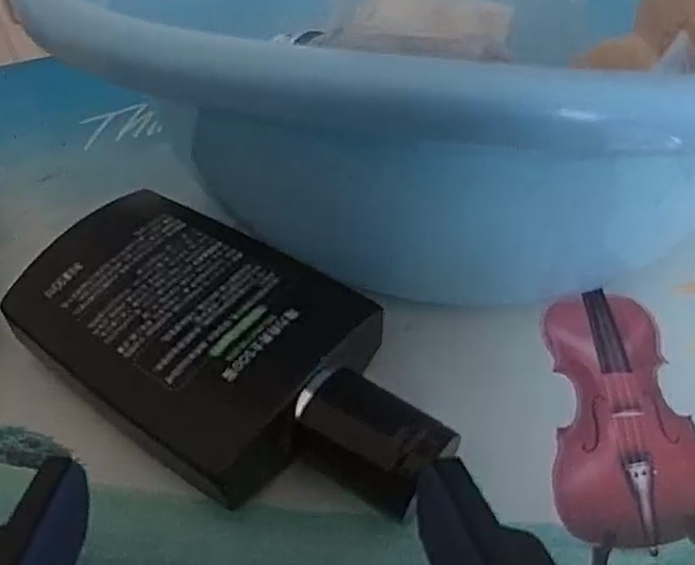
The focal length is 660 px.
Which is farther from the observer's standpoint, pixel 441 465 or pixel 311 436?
pixel 311 436

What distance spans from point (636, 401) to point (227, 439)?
0.342 ft

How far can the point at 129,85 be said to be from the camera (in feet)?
0.336

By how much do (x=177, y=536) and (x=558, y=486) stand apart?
0.090 m

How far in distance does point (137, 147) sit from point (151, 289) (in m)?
0.104

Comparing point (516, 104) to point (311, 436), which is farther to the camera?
point (311, 436)

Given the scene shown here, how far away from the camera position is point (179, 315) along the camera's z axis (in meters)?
0.152

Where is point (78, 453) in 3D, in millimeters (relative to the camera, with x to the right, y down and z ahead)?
(-68, 44, 154)

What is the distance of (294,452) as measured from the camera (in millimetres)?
143

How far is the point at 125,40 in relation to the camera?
3.88 inches

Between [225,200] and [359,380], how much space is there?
2.61 inches

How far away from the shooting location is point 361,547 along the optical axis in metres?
0.136

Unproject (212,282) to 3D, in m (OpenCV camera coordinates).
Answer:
(-0.033, 0.000, 0.159)

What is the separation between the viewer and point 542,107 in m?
0.082

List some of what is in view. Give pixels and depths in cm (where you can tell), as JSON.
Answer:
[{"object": "small clear box", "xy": [442, 1]}, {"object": "flat black bottle", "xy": [208, 323], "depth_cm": 15.0}, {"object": "blue basin", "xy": [430, 108], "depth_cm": 8.4}]

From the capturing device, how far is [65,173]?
0.234 m

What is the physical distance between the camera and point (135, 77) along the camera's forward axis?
10.0cm
